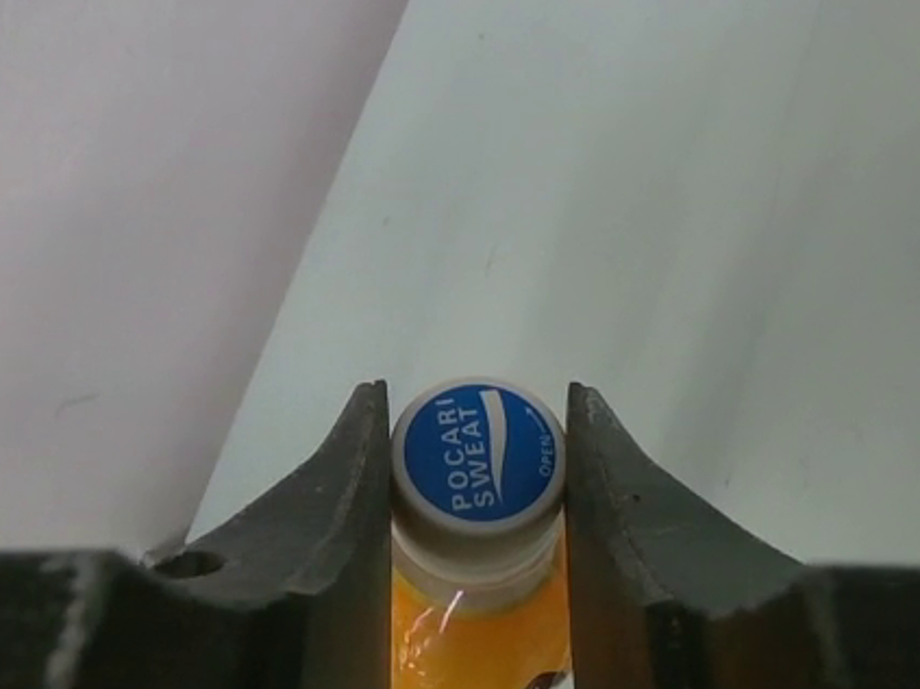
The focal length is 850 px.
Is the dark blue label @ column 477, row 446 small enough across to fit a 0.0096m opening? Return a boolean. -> false
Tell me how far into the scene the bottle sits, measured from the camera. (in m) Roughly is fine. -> 0.15m
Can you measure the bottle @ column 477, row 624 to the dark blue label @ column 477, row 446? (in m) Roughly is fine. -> 0.04m
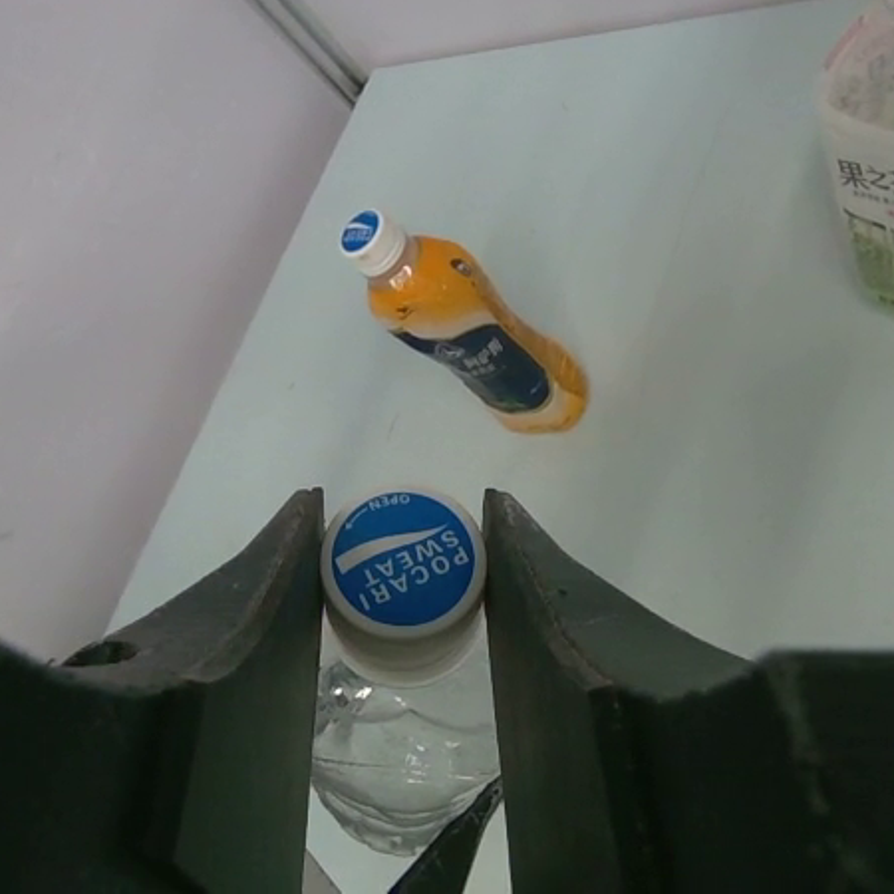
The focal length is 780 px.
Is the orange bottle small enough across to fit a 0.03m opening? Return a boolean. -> false
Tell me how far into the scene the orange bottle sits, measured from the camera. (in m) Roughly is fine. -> 0.41m
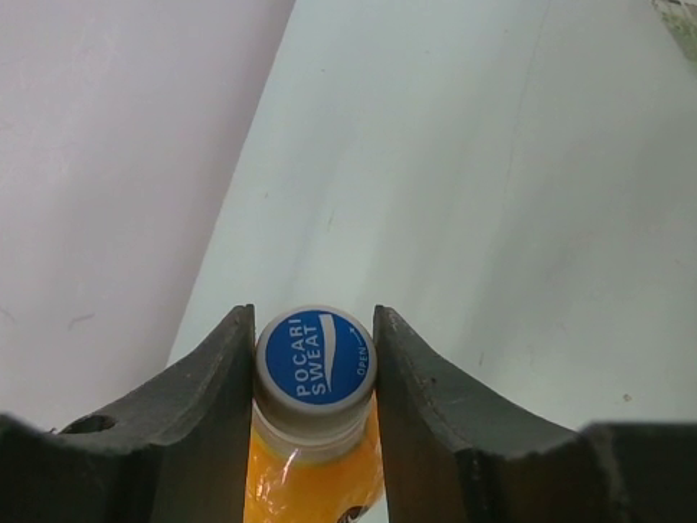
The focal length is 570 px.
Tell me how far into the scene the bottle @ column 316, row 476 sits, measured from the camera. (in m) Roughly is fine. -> 0.15m
